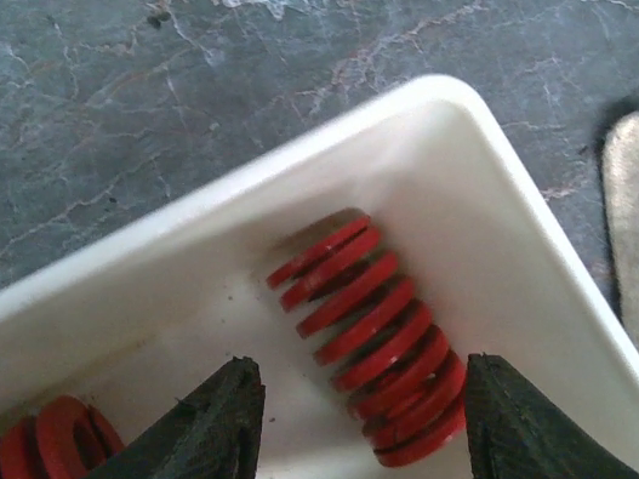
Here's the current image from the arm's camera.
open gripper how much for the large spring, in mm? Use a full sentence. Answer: The large spring measures 28 mm across.
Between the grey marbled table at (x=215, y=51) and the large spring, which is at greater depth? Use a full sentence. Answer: Of the grey marbled table and the large spring, the more distant from the viewpoint is the grey marbled table.
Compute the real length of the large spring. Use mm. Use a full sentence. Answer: A ruler laid along the large spring would read about 55 mm.
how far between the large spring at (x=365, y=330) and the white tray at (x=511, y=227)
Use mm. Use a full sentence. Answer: The distance of the large spring from the white tray is about 45 mm.
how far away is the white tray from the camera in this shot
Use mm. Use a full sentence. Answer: Looking through the camera, the white tray is about 77 mm away.
